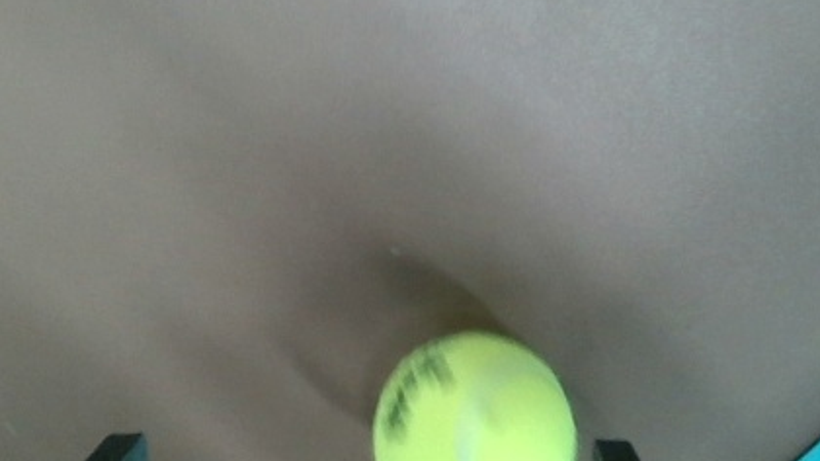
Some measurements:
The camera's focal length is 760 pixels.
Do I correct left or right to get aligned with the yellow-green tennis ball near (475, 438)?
right
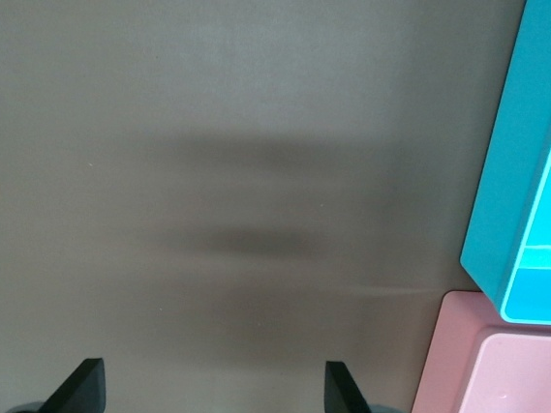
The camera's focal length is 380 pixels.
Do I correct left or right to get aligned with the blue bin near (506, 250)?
right
